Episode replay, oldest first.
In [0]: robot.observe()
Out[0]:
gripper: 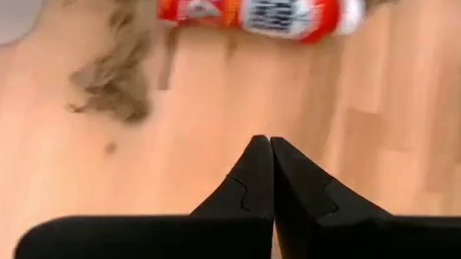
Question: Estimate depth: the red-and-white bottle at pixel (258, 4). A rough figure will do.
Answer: 27 centimeters

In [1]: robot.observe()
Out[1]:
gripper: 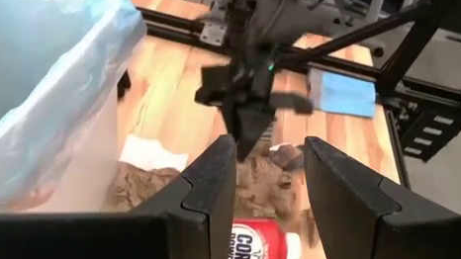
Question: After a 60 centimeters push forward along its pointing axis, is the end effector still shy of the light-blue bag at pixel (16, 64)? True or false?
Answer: false

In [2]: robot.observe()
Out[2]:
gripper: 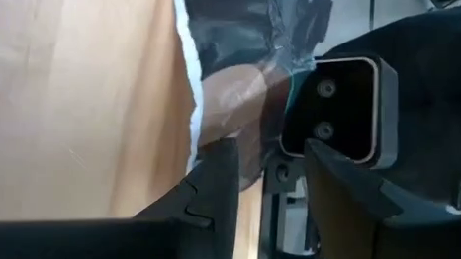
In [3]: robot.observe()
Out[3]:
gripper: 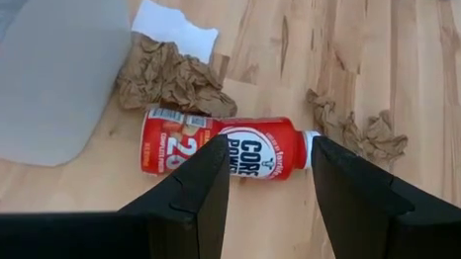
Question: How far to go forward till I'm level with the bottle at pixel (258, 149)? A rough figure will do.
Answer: 19 centimeters

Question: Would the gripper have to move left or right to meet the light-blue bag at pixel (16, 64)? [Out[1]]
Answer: left

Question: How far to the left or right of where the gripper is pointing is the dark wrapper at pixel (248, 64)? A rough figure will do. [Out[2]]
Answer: left 1 centimeter

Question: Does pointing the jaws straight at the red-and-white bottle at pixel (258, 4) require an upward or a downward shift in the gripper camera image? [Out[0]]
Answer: up

